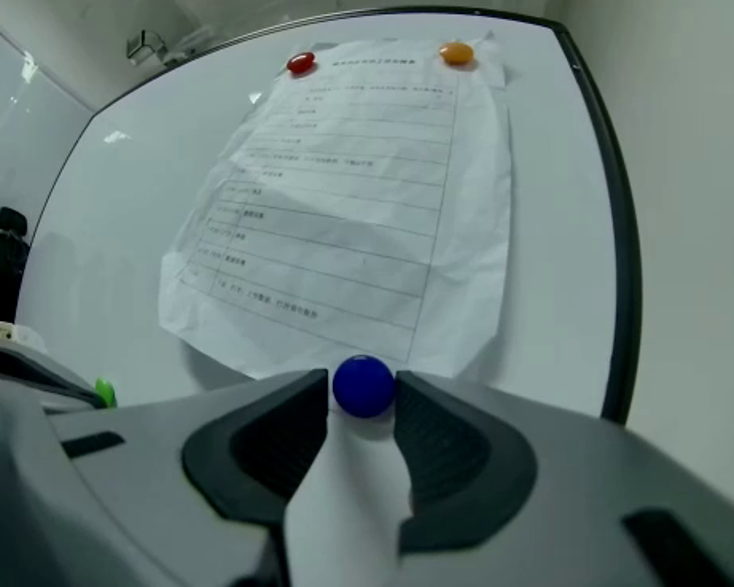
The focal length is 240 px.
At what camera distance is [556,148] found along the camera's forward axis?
0.367 feet

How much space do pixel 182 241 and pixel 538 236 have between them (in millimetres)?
223

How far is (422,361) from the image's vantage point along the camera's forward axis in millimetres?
106

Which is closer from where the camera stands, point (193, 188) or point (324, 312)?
point (324, 312)

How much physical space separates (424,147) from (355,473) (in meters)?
0.187

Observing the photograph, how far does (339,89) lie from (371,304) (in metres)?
0.171

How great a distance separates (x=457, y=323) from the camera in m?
0.106

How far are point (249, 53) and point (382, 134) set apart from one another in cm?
26.4

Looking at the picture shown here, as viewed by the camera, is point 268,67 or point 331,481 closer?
point 331,481

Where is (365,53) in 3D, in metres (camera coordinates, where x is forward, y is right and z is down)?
(0.154, 0.001, -0.215)

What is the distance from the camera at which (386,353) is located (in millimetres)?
112

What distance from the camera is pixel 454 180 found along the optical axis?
0.121m

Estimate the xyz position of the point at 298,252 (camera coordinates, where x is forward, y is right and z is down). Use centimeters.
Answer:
(13.0, -3.8, -2.3)

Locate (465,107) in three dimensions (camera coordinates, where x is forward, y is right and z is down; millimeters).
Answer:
(127, 69, -122)

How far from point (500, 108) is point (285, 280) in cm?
17.8

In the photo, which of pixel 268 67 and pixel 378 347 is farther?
pixel 268 67

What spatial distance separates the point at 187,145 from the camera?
180 mm

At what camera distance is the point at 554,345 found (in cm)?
10.2

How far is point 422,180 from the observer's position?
0.125m

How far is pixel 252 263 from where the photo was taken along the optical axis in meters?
0.133
